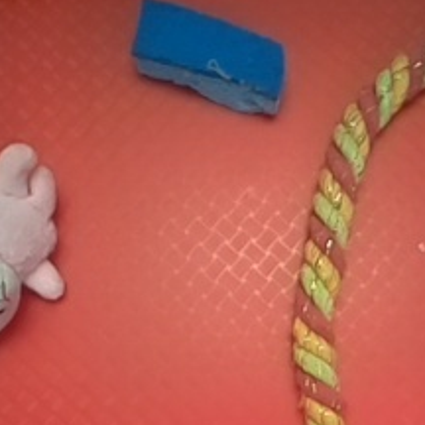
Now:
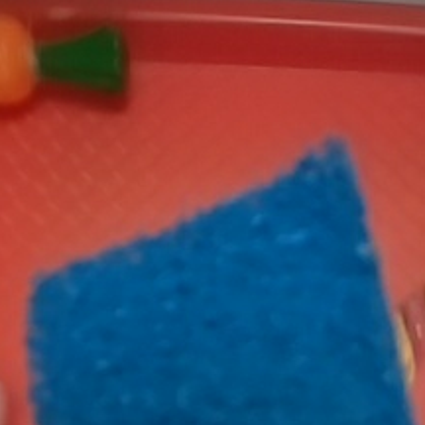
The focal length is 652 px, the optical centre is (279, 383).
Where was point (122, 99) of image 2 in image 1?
out of view
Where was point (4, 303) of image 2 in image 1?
[51, 125]
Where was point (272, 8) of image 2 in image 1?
out of view
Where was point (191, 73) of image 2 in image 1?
out of view
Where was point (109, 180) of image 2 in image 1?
[122, 27]
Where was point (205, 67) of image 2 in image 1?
out of view
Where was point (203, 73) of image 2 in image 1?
out of view
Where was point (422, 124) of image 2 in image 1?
out of view
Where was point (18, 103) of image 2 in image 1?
out of view
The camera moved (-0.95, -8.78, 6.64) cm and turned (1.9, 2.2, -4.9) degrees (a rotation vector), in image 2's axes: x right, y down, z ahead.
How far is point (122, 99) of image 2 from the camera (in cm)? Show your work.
Same point in image 1: out of view, so can't triangulate
Depth ≈ 23.0 cm
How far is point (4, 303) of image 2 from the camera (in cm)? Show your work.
Same point in image 1: (51, 125)
Lens distortion: too large to triangulate
Depth ≈ 22.1 cm
